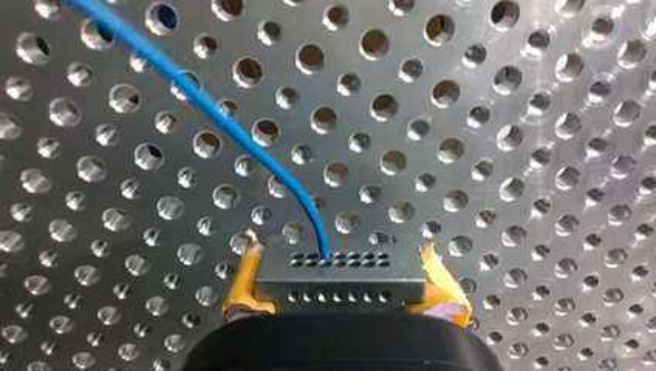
<question>Range to the point at (347, 98)?
(A) 15 centimeters (B) 10 centimeters</question>
<answer>A</answer>
<question>How far back from the lens is the point at (523, 251)?
(A) 31 centimeters (B) 18 centimeters</question>
<answer>B</answer>
<question>Please tell me the depth of the point at (242, 319) as seen from the camera.
(A) 4 centimeters (B) 8 centimeters</question>
<answer>B</answer>
<question>what is distance of the point at (339, 180) to the camera
(A) 17 centimeters (B) 10 centimeters</question>
<answer>A</answer>
